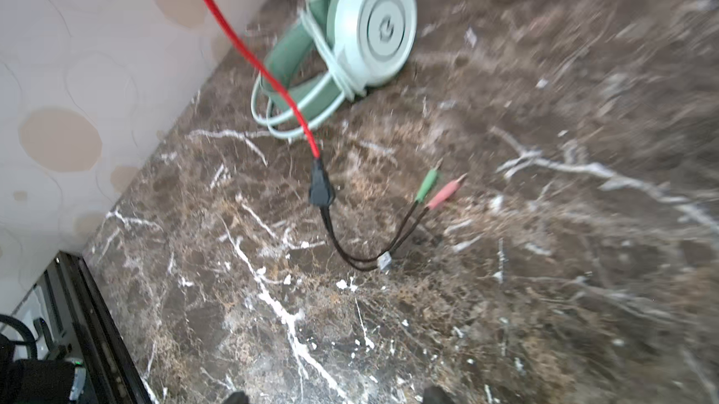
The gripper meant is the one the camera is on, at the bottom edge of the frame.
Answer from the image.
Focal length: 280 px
If the end effector should aim straight at the white headphones, what in-plane move is needed?
Answer: 1.1 inches right, then 5.5 inches up
You're looking through the wrist camera. How would you move to aim straight at the red plug?
Answer: 4.3 inches right, then 0.6 inches up
how far forward along the gripper's pointing direction is the red plug relative to the finger tips
Answer: 7.4 inches
how far in front of the tool tip is the white headphones, along the approach
Answer: 10.9 inches
